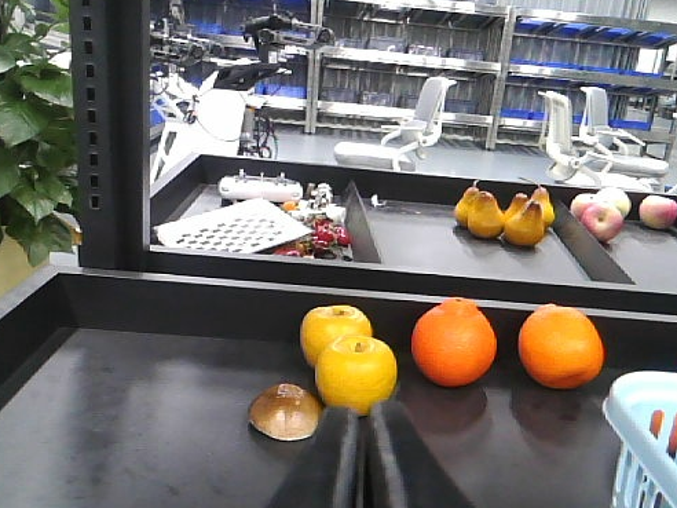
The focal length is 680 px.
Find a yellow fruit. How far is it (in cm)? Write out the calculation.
Location: (355, 372)
Opposite edges: (317, 361), (394, 384)
Apparent span = √((394 − 317)² + (384 − 361)²) = 80 px
True span ≈ 7.8 cm
Depth = focal length × true span / apparent span = 680 × 7.8 / 80 = 66.3 cm
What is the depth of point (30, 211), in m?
1.87
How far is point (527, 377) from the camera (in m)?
0.80
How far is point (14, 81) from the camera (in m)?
1.84
